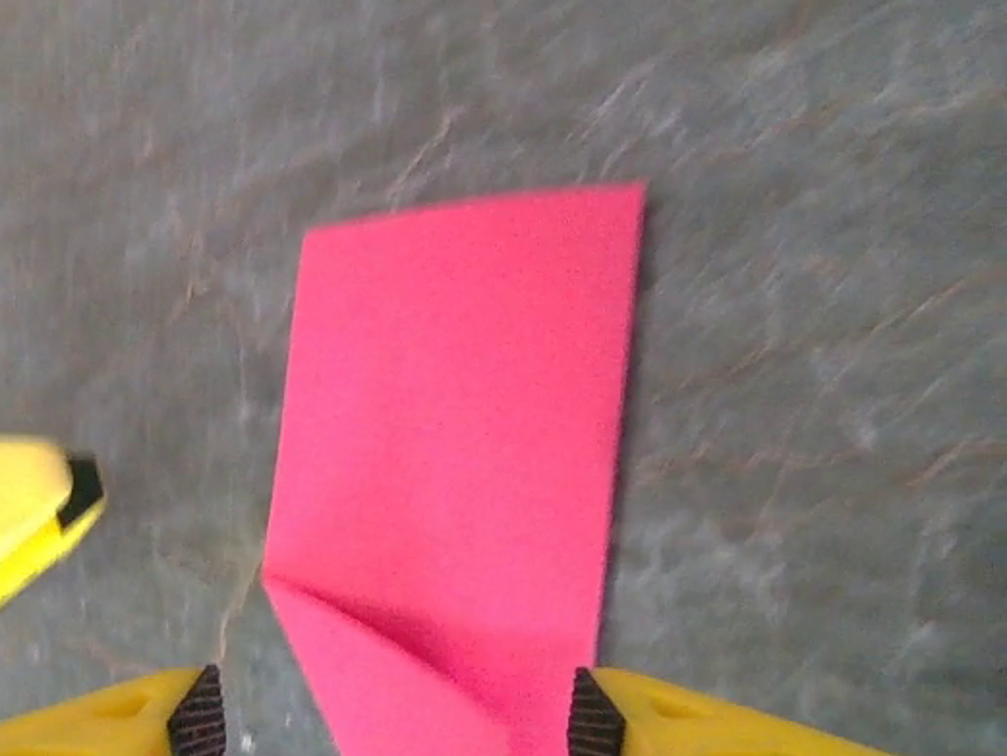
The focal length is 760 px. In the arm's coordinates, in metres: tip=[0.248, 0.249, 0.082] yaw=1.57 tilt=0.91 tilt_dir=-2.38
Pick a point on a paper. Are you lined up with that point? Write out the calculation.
Paper: pixel (437, 548)
Spot straight below the gripper: (635, 647)
Gap right in the image ≈ -0.042 m
Gap up in the image ≈ 0.019 m
Image right, in the arm's axes = (cos(yaw), sin(yaw)) = (cos(1.57), sin(1.57)) = (0.001, 1.000)
Image up, in the arm's axes = (-sin(yaw), cos(yaw)) = (-1.000, 0.001)
Move = gap right * image right + gap up * image up = -0.042 * (0.001, 1.000) + 0.019 * (-1.000, 0.001) = (-0.019, -0.042) m
Target = tip + move = (0.248, 0.249) + (-0.019, -0.042) = (0.229, 0.207) m
Distance to move = sqrt((-0.019)^2 + (-0.042)^2) = 0.046 m
Lined up (within 0.02 m)? 0.046 >= 0.02, so no
